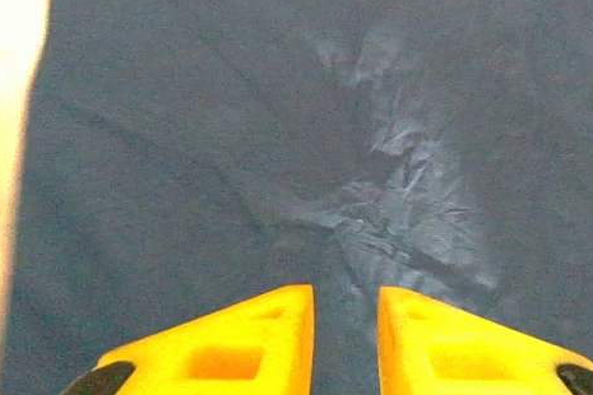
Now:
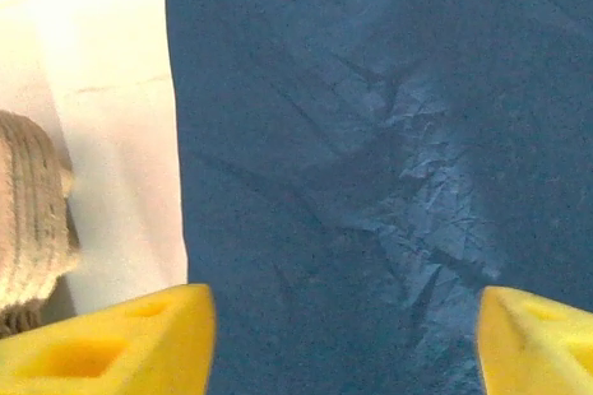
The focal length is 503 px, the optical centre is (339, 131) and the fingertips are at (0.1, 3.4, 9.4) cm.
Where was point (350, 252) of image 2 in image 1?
[299, 257]
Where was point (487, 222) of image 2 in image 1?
[481, 214]
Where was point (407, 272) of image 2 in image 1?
[379, 280]
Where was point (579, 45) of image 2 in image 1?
out of view
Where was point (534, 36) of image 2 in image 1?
out of view
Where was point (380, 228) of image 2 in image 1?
[343, 224]
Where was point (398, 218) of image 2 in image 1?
[367, 209]
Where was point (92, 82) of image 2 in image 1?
out of view
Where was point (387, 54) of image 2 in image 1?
out of view
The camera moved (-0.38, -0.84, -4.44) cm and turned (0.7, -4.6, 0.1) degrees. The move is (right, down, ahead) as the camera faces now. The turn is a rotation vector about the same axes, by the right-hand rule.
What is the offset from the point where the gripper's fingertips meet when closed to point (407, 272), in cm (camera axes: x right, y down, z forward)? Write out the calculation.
Match in image 1: (379, 280)
Lens distortion: small
With the camera's turn undone = (379, 280) rotated by (-0.7, 4.6, -0.1) degrees = (420, 288)
Parallax in y = 288 − 272 = 16 px
Pixels from centre = 288 − 131 = 157 px
Depth = (focal length × move down − pixels from centre × move ahead) / parallax = (503 × (-0.84) − 157 × (-4.44)) / 16 = (-422.52 − (-697.08)) / 16 = 274.56 / 16 = 17.2 cm
Right of the camera = (x − centre x) × depth / focal length = (407 − 339) × 17.2 / 503 = 2.3 cm
Down from the camera = (y − centre y) × depth / focal length = (272 − 131) × 17.2 / 503 = 4.8 cm
From the fingertips = (right, down, depth) − fingertips = (2.3, 4.8, 17.2) − (0.1, 3.4, 9.4) = (2.2, 1.4, 7.8) cm
Between the fingers? no
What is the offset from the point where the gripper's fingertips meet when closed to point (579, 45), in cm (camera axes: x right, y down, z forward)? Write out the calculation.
Match in image 1: out of view, so can't triangulate
Estimated depth ≈ 17.8 cm
Right of the camera = (x − centre x) × depth / focal length = (579 − 339) × 17.8 / 503 = 8.5 cm
Down from the camera = (y − centre y) × depth / focal length = (45 − 131) × 17.8 / 503 = -3.0 cm
From the fingertips = (right, down, depth) − fingertips = (8.5, -3.0, 17.8) − (0.1, 3.4, 9.4) = (8.4, -6.4, 8.4) cm
Between the fingers? no
